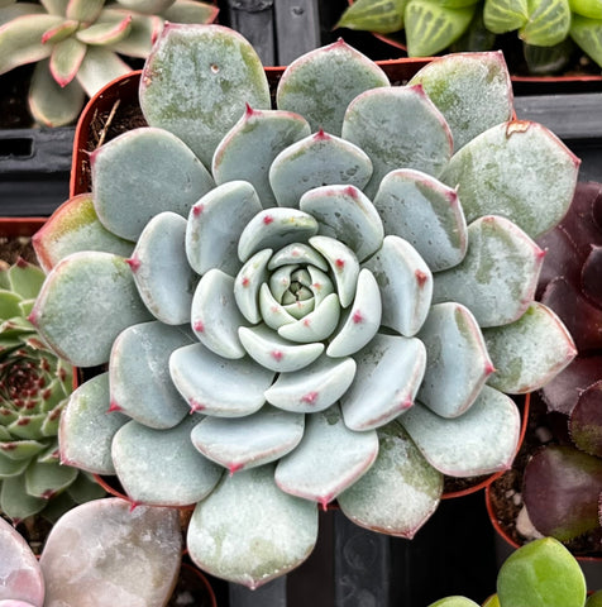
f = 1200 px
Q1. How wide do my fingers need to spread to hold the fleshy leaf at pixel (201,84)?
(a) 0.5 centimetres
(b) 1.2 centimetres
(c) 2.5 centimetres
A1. c

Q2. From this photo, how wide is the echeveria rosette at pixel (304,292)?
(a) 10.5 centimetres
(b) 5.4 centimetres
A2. a

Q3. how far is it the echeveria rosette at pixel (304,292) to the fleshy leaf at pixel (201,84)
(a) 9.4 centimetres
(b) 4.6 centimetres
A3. b

